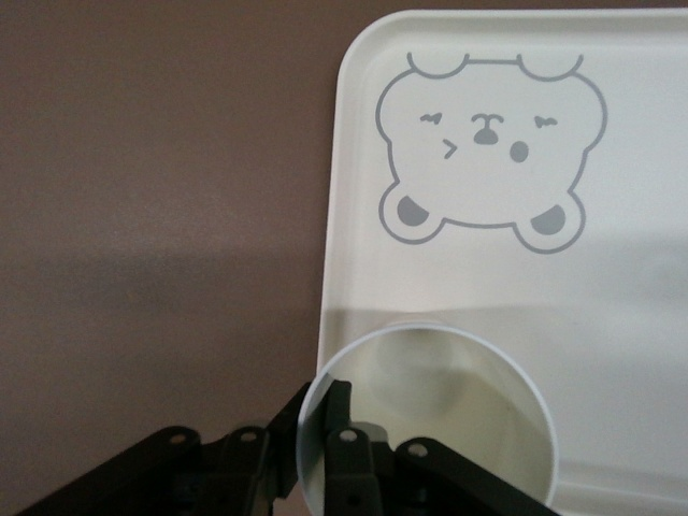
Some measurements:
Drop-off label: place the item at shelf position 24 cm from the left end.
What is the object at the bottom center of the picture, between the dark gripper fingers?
It is a white cup.

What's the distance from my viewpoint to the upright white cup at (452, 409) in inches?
7.8

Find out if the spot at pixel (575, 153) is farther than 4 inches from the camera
yes

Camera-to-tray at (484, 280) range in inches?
7.7

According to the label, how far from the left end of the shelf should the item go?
24 cm

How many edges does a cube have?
12 edges

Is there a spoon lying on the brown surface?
No, there is no spoon on the brown surface.

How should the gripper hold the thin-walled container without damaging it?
Grip its wall gently so that it doesn't bend or get crushed, and keep it level.

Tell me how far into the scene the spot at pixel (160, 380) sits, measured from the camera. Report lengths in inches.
8.9

